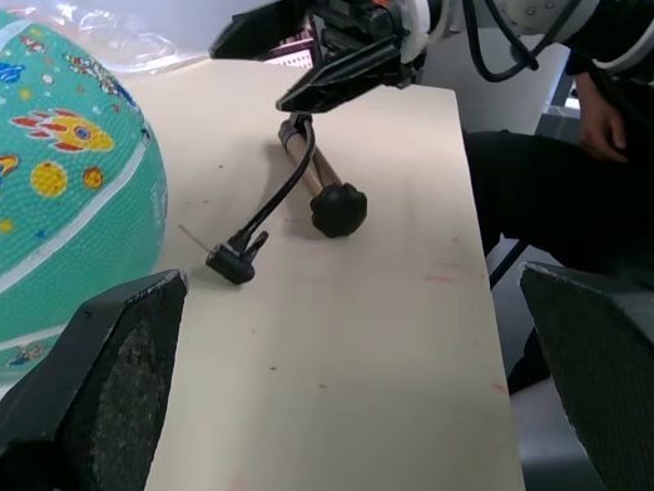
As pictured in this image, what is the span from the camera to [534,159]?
3.121 feet

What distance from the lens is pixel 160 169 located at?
9.01 inches

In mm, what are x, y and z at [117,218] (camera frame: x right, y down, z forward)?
(-84, -11, 193)

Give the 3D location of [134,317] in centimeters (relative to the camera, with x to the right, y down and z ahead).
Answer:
(-2.9, 1.1, 7.3)

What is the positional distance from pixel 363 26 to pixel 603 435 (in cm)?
26.3

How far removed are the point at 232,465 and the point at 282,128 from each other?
299 millimetres

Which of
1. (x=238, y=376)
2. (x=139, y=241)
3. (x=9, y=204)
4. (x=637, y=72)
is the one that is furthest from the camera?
(x=637, y=72)

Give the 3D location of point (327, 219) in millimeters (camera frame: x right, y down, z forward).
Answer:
(0, -18, 350)

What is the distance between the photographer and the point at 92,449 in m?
0.060

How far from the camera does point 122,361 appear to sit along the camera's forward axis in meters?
0.069

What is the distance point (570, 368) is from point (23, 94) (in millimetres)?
189

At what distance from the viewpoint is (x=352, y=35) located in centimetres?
29.9

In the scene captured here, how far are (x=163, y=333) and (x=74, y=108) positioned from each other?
138mm

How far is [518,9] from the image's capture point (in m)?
0.306

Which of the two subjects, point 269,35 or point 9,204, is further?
point 269,35

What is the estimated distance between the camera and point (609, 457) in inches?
3.02

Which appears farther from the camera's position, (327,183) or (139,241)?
(327,183)

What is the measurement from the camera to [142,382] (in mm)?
76

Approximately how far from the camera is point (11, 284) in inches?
6.49

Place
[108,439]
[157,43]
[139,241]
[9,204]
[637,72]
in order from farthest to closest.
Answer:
[157,43] > [637,72] > [139,241] > [9,204] > [108,439]

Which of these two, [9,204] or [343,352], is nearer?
[9,204]

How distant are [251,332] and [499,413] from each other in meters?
0.145

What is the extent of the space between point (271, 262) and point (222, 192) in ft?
0.301
